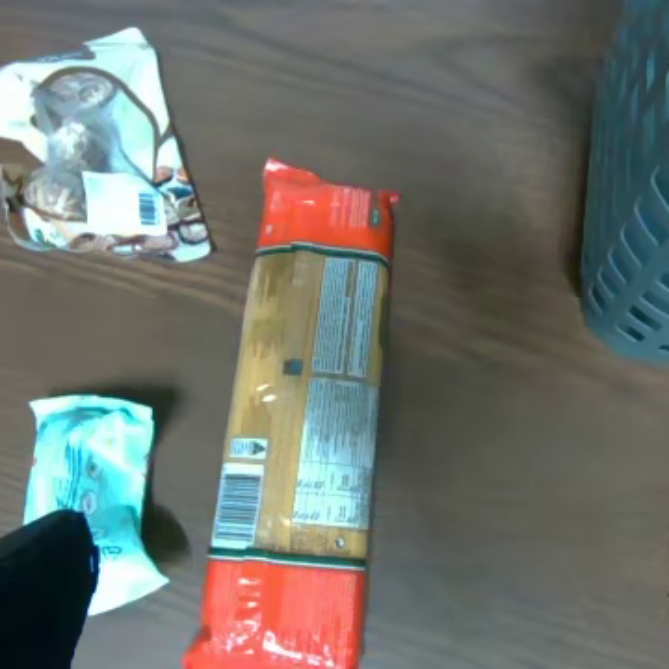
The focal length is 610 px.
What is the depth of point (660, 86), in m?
0.24
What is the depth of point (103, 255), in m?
0.41
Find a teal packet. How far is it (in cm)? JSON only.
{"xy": [91, 452], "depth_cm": 32.2}
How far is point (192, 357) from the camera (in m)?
0.38
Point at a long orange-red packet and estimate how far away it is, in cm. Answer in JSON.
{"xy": [287, 577], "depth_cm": 30.8}
